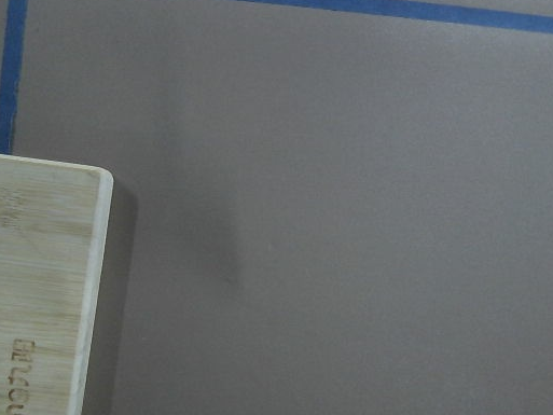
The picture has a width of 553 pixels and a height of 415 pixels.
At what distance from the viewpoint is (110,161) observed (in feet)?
0.864

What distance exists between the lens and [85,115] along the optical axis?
0.264 meters

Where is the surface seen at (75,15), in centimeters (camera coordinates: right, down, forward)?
(-10.7, -10.2, 26.6)

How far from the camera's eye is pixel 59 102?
263mm

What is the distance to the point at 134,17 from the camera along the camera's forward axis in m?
0.269

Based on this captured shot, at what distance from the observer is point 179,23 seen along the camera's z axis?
0.889 feet

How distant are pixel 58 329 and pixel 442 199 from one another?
0.690 ft

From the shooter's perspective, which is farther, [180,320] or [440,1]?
[440,1]

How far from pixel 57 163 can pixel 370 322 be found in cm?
18.1

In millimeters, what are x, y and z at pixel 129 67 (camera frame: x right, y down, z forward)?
(-78, -75, 267)

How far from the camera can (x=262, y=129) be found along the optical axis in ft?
0.893

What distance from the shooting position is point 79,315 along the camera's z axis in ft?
0.790

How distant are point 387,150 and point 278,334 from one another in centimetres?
11.7

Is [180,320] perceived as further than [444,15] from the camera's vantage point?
No

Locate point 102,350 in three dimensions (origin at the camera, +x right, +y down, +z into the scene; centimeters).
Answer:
(-9.0, 7.4, 25.8)

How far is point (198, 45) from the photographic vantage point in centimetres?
27.1

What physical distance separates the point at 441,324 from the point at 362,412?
6.4 centimetres

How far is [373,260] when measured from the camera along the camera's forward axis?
0.274m

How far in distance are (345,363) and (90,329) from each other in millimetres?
134
